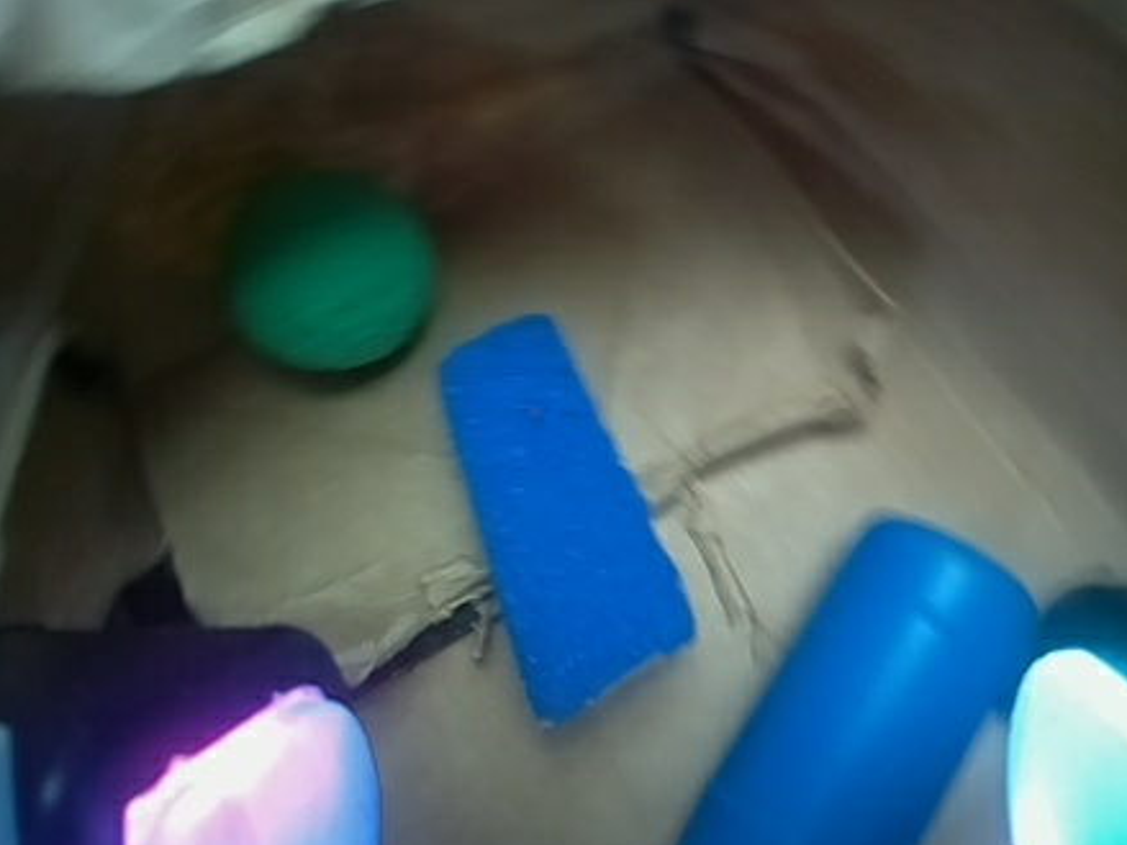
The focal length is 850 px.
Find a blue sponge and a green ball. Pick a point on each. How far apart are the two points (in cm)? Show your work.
Blue sponge: at (594, 599), depth ≈ 13.5 cm
Green ball: at (332, 265), depth ≈ 15.5 cm
Difference in the image plane ≈ 7.5 cm
Depth difference = 15.5 - 13.5 = 2.0 cm
Straight-line distance = √(difference in the image plane² + depth difference²) = √(7.5² + 2.0²) = 7.8 cm
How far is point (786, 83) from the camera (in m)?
0.183
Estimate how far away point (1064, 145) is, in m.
0.148
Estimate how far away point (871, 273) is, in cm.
18.2
